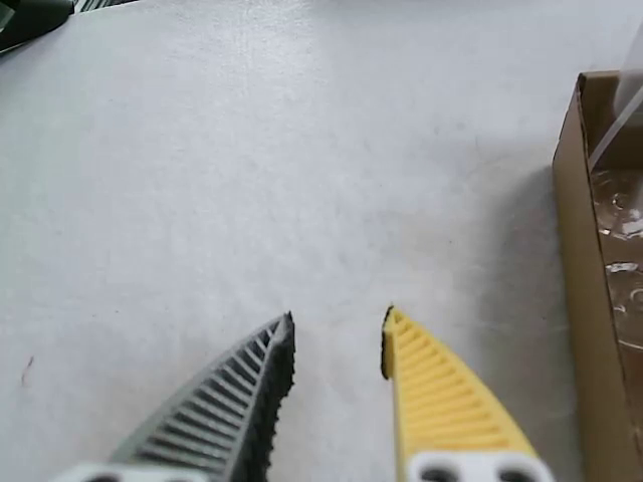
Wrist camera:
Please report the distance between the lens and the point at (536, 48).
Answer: 28.3 cm
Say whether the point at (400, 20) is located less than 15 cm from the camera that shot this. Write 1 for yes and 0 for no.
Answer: 0
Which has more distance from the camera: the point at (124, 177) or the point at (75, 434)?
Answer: the point at (124, 177)
